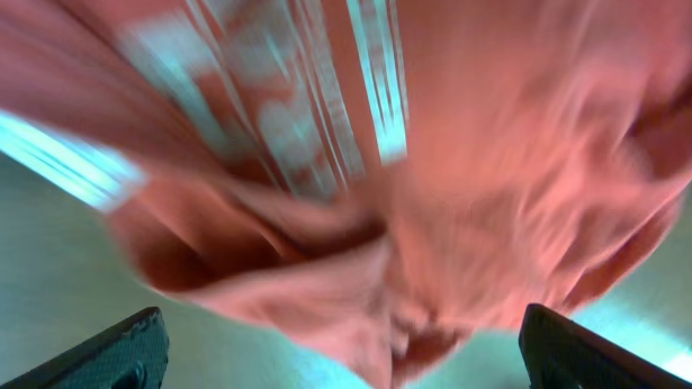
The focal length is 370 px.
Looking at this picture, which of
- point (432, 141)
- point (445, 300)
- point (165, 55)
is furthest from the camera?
point (445, 300)

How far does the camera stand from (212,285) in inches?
5.79

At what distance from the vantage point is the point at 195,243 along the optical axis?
141 mm

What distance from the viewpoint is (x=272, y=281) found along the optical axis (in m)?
0.156

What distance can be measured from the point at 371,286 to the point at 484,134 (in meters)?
0.097

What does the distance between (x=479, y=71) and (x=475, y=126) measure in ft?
0.087

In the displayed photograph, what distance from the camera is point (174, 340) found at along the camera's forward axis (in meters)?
0.149

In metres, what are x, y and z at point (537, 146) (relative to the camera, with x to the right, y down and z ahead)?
(0.109, -0.027, 0.206)

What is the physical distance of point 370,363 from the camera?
0.215 metres

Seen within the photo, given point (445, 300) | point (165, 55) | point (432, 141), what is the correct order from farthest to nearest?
1. point (445, 300)
2. point (432, 141)
3. point (165, 55)

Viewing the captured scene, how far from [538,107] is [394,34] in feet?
0.330

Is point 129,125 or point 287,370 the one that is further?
point 287,370

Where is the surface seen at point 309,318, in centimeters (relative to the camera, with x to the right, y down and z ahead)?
(-1.8, 6.1, 17.9)

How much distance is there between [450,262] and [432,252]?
18 millimetres

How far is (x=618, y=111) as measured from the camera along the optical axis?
8.87 inches

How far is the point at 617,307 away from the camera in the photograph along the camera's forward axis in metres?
0.364

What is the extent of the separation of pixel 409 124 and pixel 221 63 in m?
0.082

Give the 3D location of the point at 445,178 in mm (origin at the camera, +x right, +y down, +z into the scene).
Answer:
(51, -8, 187)

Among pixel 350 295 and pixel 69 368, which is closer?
pixel 69 368

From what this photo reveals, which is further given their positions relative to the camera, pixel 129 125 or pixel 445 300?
pixel 445 300

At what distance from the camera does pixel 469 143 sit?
18.4 cm

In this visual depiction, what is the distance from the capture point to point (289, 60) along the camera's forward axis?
12.8 centimetres

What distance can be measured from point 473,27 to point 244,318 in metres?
0.162
